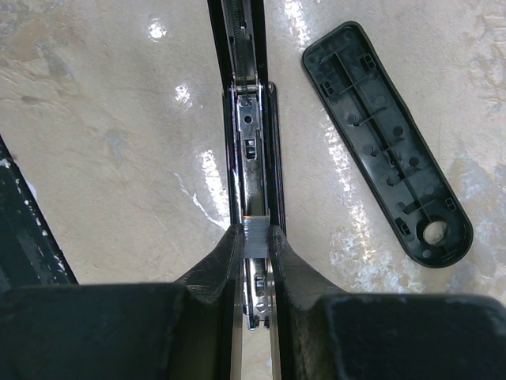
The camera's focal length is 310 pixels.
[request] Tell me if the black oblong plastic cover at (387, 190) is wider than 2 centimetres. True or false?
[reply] True
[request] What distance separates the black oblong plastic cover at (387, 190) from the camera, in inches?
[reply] Roughly 7.5 inches.
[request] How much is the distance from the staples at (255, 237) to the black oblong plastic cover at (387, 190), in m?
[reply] Around 0.093 metres.
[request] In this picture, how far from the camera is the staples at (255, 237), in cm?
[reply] Somewhere near 15.1 centimetres.
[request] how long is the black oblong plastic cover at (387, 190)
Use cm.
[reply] I make the black oblong plastic cover at (387, 190) about 15.8 centimetres.
